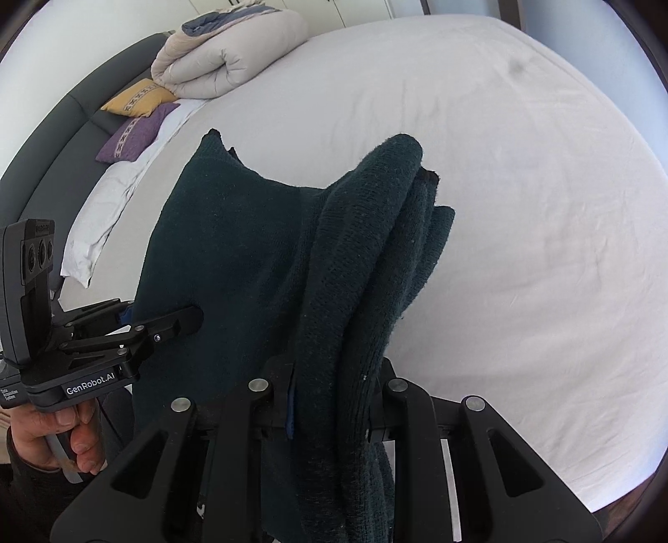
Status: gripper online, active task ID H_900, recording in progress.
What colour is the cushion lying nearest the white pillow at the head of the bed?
Purple
what's the real distance point (373, 137) to point (289, 117)
Measure in centimeters.
27.3
Which is at less depth: point (379, 74) or the rolled duvet at (226, 63)?
point (379, 74)
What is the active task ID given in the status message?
The active task ID is H_900.
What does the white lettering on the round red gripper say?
The gripper with white lettering is black and angular, not round and red, and it reads "GenRobot.AI".
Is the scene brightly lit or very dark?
The scene is brightly lit, with the bed sheet clearly visible.
Distance of point (475, 162) from the lens in centimeters?
30.8
